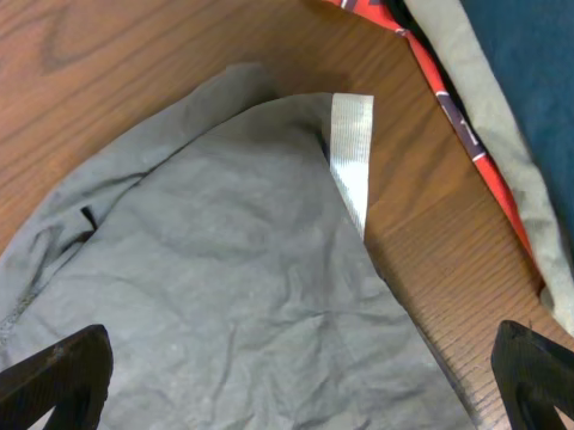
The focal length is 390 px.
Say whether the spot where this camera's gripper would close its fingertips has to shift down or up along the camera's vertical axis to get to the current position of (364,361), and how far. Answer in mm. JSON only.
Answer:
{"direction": "down", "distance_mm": 61}

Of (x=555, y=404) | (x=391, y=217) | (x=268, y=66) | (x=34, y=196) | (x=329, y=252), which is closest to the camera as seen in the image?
(x=555, y=404)

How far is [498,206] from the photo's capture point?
241 millimetres

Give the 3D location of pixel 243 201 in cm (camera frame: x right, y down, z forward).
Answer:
(-2.7, -0.9, 24.3)

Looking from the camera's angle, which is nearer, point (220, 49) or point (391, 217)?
point (391, 217)

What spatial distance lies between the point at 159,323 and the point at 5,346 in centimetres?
10.9

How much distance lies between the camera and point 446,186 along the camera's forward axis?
248 mm

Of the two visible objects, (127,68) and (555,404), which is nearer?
(555,404)

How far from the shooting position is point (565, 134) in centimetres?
19.4

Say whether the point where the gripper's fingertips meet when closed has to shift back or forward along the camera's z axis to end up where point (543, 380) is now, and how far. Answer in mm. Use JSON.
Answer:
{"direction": "back", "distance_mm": 22}

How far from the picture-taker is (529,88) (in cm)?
19.6

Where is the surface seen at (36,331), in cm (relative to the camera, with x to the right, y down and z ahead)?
(-16.6, 7.8, 26.1)

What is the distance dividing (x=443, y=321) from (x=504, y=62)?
0.155 m

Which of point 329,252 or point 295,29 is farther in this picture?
point 295,29

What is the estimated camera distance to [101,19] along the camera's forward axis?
298 mm

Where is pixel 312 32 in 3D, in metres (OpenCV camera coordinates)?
(0.018, -0.127, 0.269)

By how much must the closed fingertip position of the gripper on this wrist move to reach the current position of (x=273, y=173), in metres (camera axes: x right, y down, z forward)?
(-0.011, -0.059, 0.141)

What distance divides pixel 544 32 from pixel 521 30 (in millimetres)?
11

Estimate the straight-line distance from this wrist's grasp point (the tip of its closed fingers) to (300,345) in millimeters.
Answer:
171

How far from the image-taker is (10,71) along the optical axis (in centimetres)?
30.9

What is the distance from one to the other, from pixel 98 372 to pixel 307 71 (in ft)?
0.756

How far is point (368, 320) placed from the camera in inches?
9.77

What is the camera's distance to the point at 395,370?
0.246m

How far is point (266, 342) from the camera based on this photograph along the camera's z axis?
0.262m

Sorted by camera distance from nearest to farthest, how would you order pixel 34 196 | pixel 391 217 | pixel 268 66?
pixel 391 217, pixel 268 66, pixel 34 196

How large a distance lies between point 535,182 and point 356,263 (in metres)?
0.107
